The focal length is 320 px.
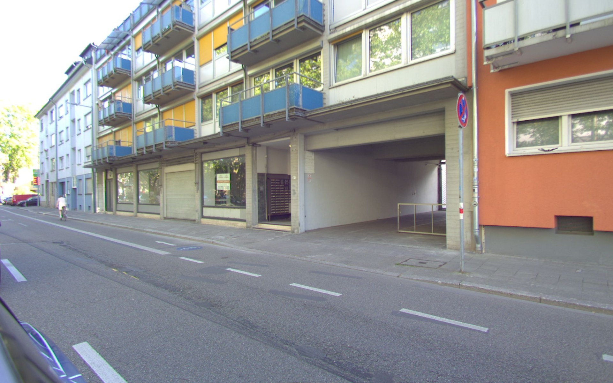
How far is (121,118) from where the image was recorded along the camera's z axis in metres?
20.5

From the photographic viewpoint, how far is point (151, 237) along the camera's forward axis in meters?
12.2

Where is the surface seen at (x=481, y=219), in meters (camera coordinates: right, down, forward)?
(3.93, 0.61, 6.96)

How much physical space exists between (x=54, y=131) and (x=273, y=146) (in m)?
38.0

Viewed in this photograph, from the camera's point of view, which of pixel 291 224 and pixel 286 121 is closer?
pixel 286 121

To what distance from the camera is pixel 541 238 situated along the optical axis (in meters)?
6.40

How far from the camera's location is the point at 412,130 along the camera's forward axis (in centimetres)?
873

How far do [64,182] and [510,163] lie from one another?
40.8 meters

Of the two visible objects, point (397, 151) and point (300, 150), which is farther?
point (397, 151)

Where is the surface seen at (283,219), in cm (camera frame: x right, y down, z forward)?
(-83, 126, 1410)

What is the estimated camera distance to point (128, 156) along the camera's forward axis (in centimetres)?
2070

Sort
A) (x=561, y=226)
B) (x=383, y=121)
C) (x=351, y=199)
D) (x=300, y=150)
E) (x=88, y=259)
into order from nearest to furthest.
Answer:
(x=561, y=226)
(x=88, y=259)
(x=383, y=121)
(x=300, y=150)
(x=351, y=199)

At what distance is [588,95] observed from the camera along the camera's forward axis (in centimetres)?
603

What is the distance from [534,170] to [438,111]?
2814 mm

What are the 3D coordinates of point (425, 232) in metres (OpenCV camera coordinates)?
(3.76, 1.25, 9.70)

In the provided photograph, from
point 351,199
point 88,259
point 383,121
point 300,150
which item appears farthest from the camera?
point 351,199

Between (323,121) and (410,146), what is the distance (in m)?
5.39

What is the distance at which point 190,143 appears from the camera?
14.0 m

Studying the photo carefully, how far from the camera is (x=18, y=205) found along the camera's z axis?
50.7 metres

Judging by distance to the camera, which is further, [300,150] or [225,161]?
[225,161]

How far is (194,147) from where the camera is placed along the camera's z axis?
14913 mm

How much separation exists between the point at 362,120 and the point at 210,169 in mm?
9110

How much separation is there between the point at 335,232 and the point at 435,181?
12.5 m
